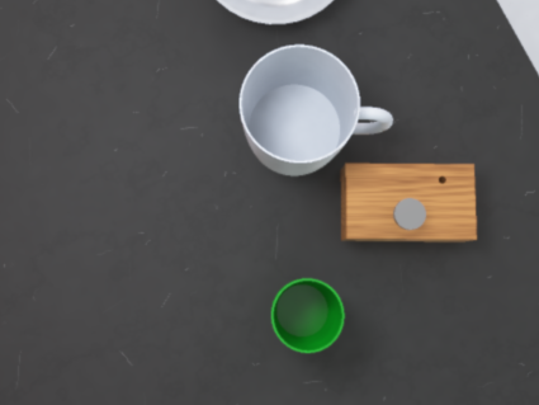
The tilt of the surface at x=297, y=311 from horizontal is 0 deg.
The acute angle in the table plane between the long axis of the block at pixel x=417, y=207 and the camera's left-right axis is 0 deg.
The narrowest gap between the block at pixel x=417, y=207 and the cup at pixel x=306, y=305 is 45 millimetres.
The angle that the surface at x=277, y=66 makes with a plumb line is 2 deg.
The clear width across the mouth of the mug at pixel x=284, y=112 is 92 millimetres.
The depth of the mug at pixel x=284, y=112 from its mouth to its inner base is 101 millimetres.
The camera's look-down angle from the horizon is 84 deg.
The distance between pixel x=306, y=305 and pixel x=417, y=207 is 131 millimetres.
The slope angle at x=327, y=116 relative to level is 1 deg.
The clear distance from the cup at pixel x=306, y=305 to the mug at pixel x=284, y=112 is 89 millimetres.
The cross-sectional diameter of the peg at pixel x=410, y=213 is 27 millimetres.
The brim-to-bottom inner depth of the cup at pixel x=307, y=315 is 81 millimetres.
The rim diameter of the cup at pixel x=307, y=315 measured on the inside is 53 millimetres.
